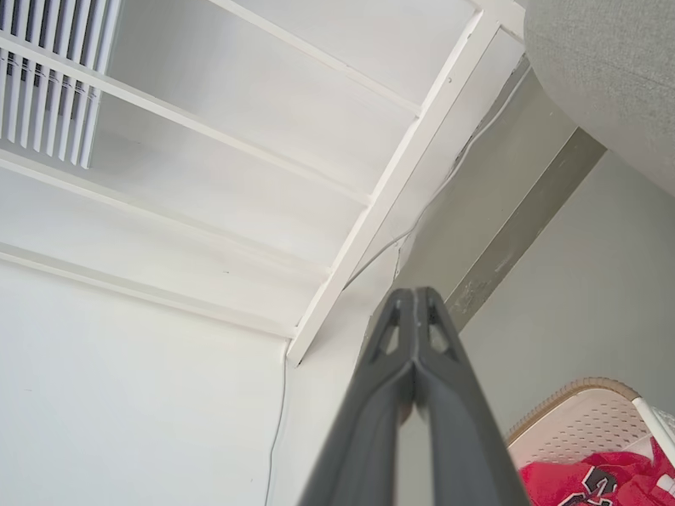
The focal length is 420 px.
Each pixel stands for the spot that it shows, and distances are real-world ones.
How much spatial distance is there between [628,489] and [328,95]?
892 millimetres

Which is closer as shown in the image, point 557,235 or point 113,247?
point 557,235

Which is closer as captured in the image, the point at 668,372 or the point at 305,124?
the point at 668,372

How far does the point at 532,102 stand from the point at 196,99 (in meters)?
0.705

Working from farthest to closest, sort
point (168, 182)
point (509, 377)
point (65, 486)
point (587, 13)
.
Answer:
1. point (168, 182)
2. point (65, 486)
3. point (509, 377)
4. point (587, 13)

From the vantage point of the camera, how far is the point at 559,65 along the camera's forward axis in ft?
1.042

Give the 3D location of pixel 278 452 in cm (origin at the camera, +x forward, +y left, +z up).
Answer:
(101.0, 13.8, -47.9)

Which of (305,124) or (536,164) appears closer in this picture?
(536,164)

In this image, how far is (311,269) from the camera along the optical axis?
91.8 centimetres

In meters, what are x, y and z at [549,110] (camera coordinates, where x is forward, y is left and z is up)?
(0.690, -0.370, 0.252)

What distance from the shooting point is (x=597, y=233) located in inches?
22.95

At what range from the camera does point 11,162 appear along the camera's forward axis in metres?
0.794

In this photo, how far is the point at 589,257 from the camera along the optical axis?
22.95 inches

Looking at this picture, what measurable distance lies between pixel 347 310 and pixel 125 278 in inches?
20.21

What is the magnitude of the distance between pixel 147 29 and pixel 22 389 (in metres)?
0.750

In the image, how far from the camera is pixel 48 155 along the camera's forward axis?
843 mm

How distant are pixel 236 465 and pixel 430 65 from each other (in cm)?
101.1

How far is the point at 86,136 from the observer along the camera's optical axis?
0.820m

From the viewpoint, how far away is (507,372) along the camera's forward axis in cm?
66.5

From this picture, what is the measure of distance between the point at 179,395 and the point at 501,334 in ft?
2.319

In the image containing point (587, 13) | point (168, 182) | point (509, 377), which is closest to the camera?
point (587, 13)

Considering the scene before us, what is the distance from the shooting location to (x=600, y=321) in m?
0.528

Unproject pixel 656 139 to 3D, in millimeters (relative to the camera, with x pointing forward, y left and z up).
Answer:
(219, -186, 67)
